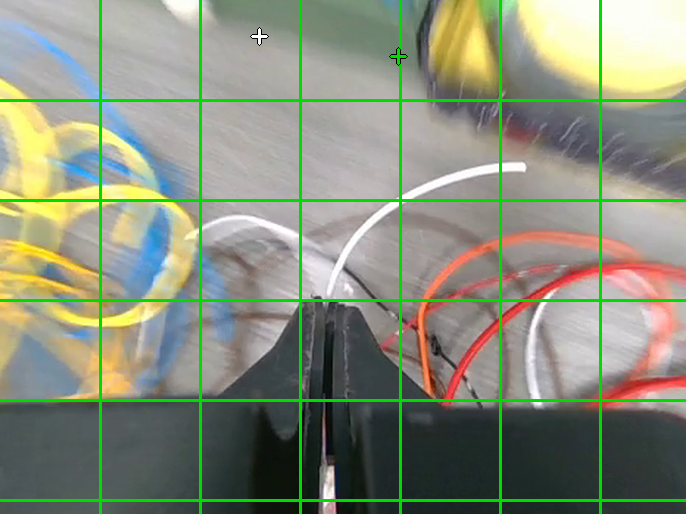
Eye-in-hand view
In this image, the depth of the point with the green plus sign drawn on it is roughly 0.207 meters.
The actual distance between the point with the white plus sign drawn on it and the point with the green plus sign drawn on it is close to 0.071 meters.
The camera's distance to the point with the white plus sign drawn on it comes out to 0.245 meters.
